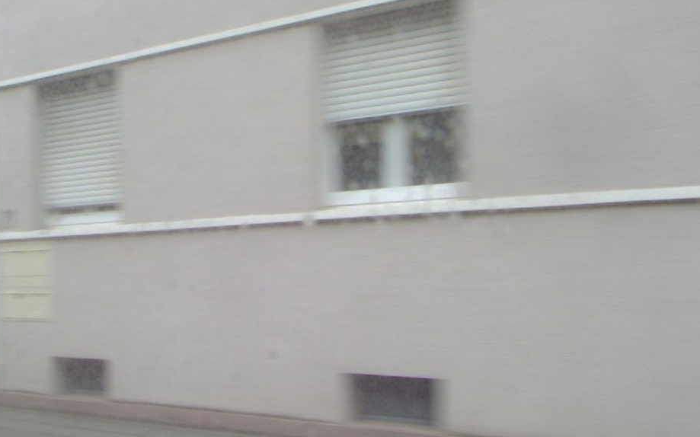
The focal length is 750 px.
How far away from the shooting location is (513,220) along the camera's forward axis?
18.4 ft

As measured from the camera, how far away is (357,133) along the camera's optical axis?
6.77 meters

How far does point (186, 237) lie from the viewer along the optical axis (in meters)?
6.79

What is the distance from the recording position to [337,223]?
617cm

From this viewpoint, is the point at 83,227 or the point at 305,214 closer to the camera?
the point at 305,214

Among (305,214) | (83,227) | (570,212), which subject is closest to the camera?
(570,212)

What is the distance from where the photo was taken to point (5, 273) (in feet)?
25.5

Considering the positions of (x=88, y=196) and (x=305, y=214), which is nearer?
(x=305, y=214)

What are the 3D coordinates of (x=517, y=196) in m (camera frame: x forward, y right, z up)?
(5.60, 1.18, 0.14)

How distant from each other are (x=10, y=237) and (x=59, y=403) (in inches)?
72.8

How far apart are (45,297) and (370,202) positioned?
3688mm

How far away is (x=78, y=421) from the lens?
6.88 meters

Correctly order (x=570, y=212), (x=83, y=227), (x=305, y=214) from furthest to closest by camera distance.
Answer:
1. (x=83, y=227)
2. (x=305, y=214)
3. (x=570, y=212)

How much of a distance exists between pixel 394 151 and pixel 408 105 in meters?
0.36

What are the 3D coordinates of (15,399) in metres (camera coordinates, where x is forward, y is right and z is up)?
(7.53, -3.58, -1.85)

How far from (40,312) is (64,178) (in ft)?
4.58

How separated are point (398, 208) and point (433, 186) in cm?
34

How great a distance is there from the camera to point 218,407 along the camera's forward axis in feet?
21.3

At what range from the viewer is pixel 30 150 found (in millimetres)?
7717

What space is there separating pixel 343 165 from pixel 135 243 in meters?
2.11

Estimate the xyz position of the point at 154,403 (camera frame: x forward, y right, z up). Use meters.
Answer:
(6.79, -1.84, -1.67)

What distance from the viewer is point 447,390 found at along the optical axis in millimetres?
5647
